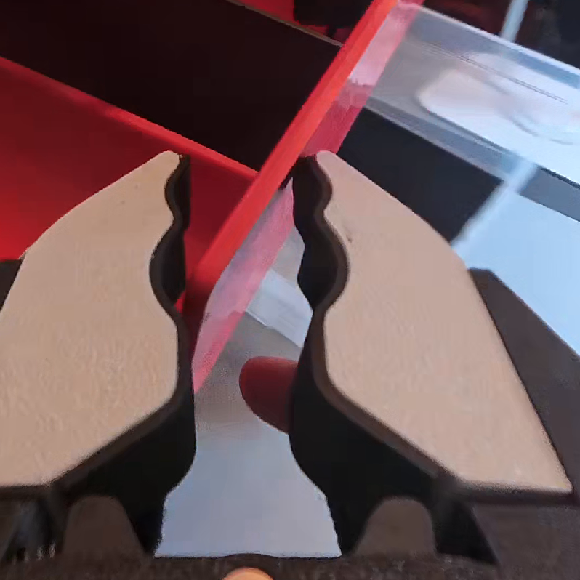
i need the depth for the point at (64, 313)
1: 84 mm 2: 57 mm
Answer: 1
Could you estimate how far the point at (579, 143) is from the camera?
1: 391 mm 2: 548 mm 3: 770 mm 4: 1081 mm
Answer: 2
Depth of the point at (432, 440) from the viewer?
1: 51 mm 2: 72 mm 3: 37 mm
Answer: 2
Which object lies further away from the lens, the point at (1, 43) or the point at (523, 158)?
1: the point at (523, 158) 2: the point at (1, 43)
Answer: 1
